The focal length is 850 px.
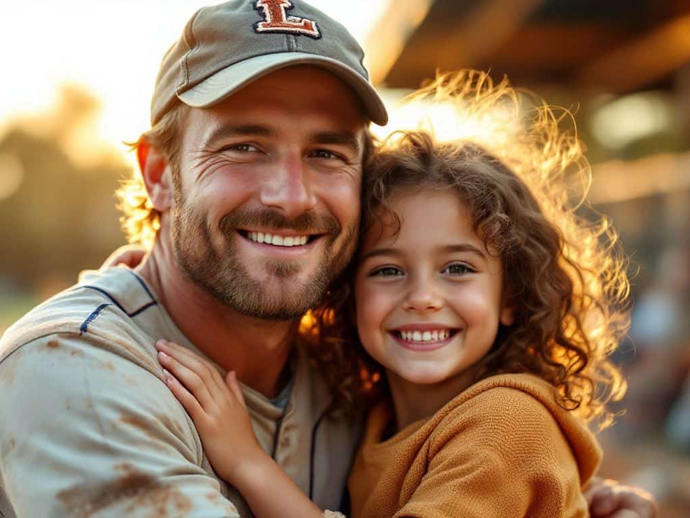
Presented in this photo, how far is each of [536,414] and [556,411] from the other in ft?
0.35

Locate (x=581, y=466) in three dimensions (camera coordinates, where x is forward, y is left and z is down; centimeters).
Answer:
(238, -66, 58)

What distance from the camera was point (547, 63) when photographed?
29.9 feet

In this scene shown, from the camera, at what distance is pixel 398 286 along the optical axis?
8.07 ft

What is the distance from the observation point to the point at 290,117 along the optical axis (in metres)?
2.21

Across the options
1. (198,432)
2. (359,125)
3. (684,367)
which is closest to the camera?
(198,432)

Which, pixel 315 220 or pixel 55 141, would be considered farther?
pixel 55 141

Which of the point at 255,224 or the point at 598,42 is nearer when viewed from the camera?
the point at 255,224

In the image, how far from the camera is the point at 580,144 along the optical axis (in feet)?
10.4

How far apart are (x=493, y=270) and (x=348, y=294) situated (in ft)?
1.50

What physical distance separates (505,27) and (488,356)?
467 cm

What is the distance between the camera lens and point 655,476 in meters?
6.38

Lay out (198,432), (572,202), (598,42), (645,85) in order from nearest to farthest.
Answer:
(198,432) → (572,202) → (598,42) → (645,85)

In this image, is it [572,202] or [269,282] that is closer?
[269,282]

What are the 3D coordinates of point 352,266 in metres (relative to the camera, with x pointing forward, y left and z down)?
(2.58, -0.02, 0.02)

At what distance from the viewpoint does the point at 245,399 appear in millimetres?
2264

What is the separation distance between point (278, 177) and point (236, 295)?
331mm

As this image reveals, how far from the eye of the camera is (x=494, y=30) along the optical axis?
692cm

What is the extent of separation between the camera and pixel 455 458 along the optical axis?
2.06m

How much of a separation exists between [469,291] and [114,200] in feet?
6.64

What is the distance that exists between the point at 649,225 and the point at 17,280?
165ft

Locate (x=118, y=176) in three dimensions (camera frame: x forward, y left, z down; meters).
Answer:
(3.32, 0.89, -0.33)

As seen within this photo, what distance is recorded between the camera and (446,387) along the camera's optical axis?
2.54m
